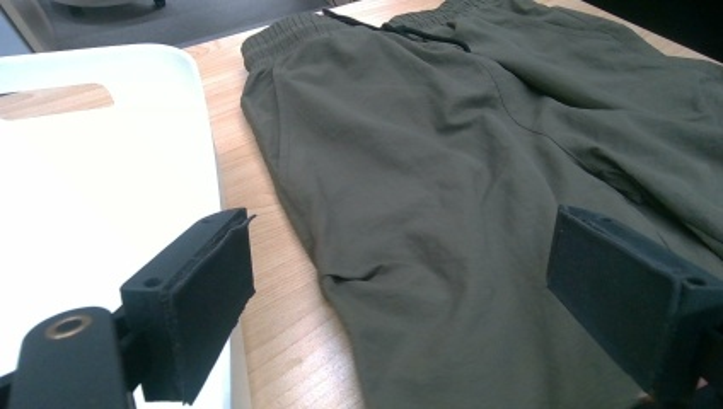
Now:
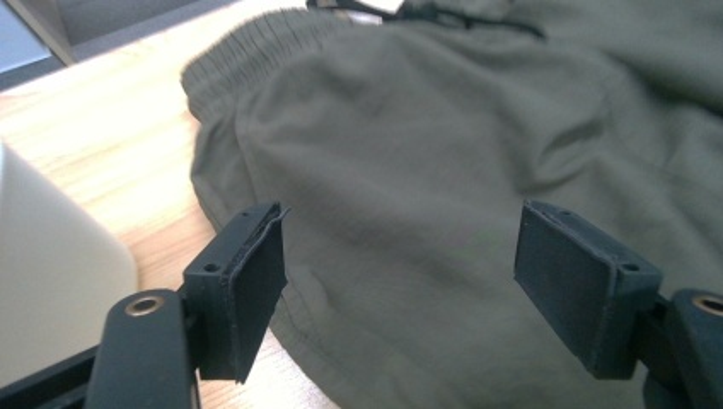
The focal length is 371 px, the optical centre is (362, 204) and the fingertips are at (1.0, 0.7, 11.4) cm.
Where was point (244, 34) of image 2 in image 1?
[285, 24]
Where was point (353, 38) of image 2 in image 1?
[351, 33]
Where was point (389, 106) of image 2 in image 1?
[367, 74]
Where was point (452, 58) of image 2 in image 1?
[407, 53]
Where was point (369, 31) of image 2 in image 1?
[360, 31]
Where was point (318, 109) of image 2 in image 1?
[324, 68]
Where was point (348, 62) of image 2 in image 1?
[346, 44]
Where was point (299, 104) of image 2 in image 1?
[313, 64]
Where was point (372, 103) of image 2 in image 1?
[357, 70]
